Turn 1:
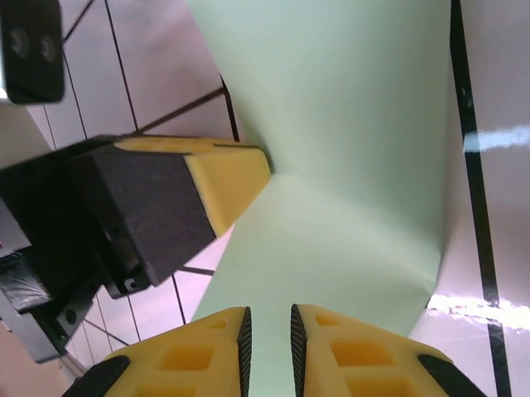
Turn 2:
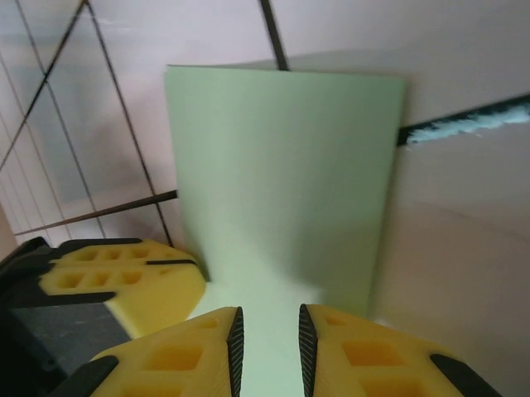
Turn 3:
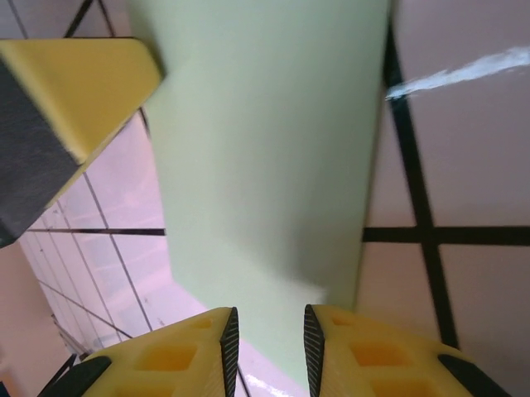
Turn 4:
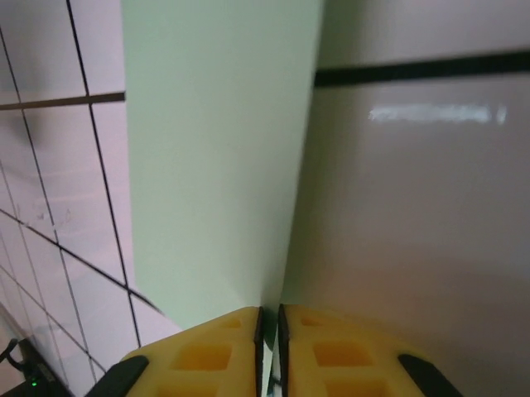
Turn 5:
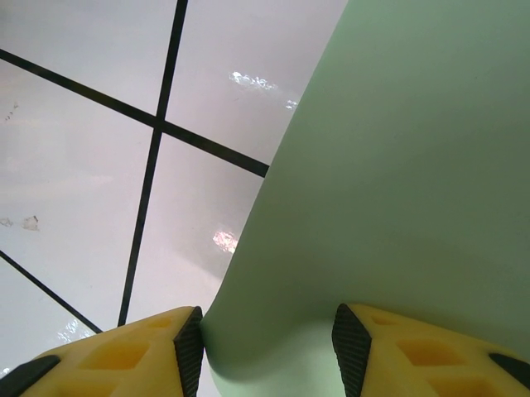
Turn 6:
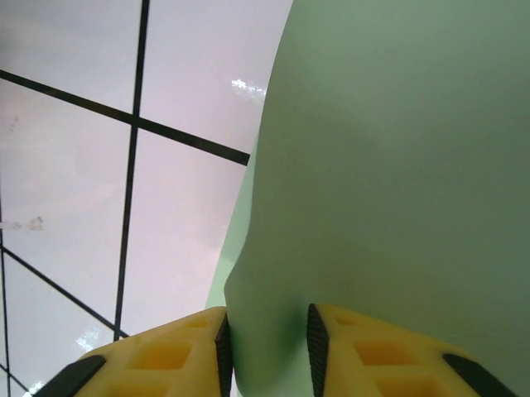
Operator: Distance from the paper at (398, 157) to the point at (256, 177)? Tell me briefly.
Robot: Roughly 4.1 centimeters in a straight line.
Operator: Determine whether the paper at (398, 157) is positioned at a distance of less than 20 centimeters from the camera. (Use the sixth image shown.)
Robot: Yes.
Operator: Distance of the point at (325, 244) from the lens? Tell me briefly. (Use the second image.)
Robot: 9.8 centimeters from the camera.
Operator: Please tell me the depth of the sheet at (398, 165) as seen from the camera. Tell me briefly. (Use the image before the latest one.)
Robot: Roughly 7.5 centimeters.
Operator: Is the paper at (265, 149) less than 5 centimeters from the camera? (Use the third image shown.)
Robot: No.
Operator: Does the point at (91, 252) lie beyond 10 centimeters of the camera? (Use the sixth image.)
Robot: Yes.
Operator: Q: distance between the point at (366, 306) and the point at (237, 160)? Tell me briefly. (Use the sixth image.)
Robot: About 5.9 centimeters apart.
